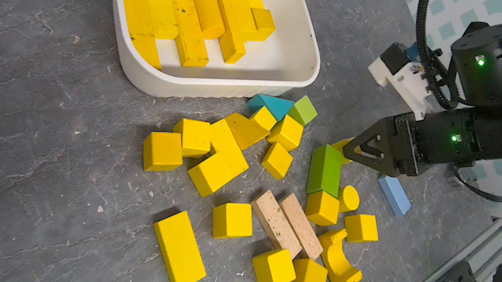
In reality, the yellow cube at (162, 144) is 1.4 in wide.
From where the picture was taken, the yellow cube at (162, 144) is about 12.5 in away.
